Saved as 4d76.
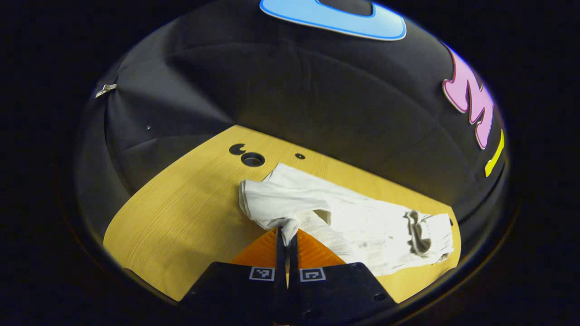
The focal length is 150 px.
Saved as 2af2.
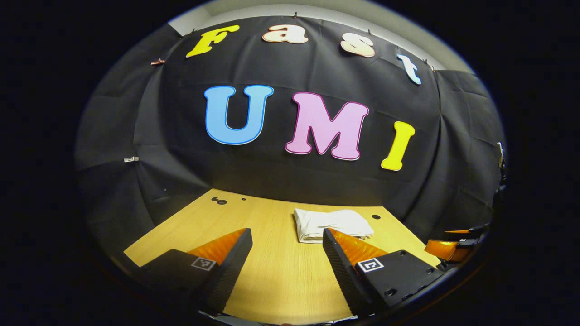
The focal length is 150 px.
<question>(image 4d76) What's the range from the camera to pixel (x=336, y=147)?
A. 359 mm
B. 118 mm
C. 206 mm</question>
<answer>A. 359 mm</answer>
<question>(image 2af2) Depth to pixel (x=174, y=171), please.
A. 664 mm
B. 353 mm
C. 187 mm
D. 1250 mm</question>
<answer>A. 664 mm</answer>
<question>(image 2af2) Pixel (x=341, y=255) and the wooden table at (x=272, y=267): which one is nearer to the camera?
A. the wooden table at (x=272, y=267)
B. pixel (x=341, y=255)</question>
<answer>B. pixel (x=341, y=255)</answer>
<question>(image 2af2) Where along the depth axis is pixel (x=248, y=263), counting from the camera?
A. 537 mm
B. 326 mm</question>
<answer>B. 326 mm</answer>
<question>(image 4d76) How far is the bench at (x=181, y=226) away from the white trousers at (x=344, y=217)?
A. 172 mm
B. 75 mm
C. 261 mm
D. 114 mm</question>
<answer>C. 261 mm</answer>
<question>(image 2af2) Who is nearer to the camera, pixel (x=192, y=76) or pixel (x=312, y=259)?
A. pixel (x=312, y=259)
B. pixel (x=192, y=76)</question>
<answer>A. pixel (x=312, y=259)</answer>
